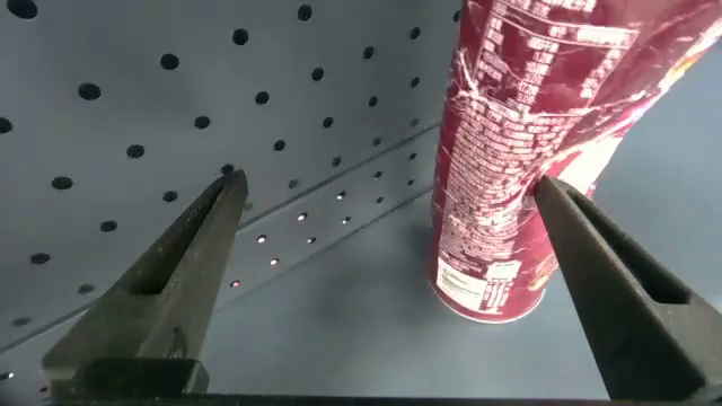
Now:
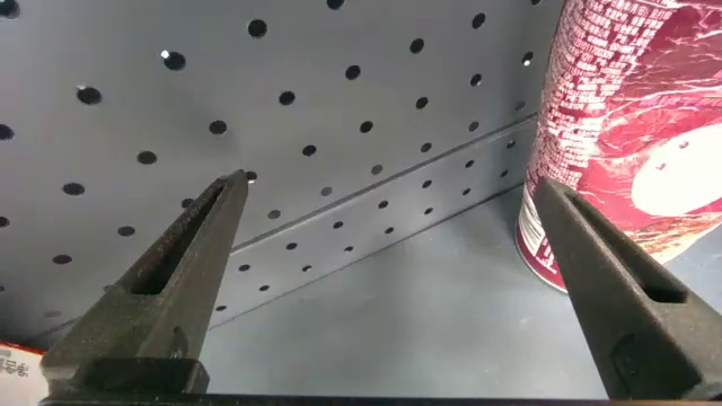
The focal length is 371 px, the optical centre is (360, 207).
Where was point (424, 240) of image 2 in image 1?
[380, 227]
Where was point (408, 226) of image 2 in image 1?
[365, 215]
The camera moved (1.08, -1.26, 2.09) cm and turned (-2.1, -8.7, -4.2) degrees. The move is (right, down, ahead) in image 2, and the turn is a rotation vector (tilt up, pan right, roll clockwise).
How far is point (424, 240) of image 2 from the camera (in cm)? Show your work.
In image 1: (380, 227)
Lens distortion: small
Without the rotation = (380, 227) rotated by (2.1, 8.7, 4.2) degrees = (436, 217)
Disparity in y = 217 - 240 = -23 px
Pixels from centre = 217 - 207 = 10 px
Depth = (focal length · move down - pixels from centre · move ahead) / disparity = (371 · (-1.26) - 10 · 2.09) / (-23) = (-467.46 - 20.9) / (-23) = -488.36 / (-23) = 21.2 cm
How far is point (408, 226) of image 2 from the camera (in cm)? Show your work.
In image 1: (365, 215)
Lens distortion: small
Without the rotation = (365, 215) rotated by (2.1, 8.7, 4.2) degrees = (422, 204)
Disparity in y = 204 - 226 = -22 px
Pixels from centre = 204 - 207 = -3 px
Depth = (focal length · move down - pixels from centre · move ahead) / disparity = (371 · (-1.26) - (-3) · 2.09) / (-22) = (-467.46 - (-6.27)) / (-22) = -461.19 / (-22) = 21.0 cm
